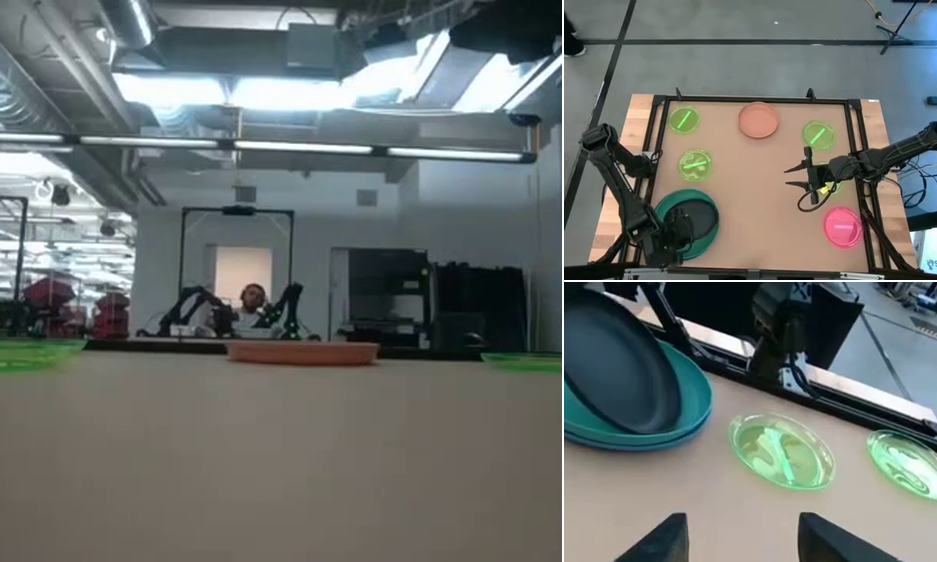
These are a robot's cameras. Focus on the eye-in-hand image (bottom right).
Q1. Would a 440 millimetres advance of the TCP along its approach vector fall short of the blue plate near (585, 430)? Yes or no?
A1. no

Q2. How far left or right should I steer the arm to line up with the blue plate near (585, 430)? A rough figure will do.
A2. left: 138 millimetres

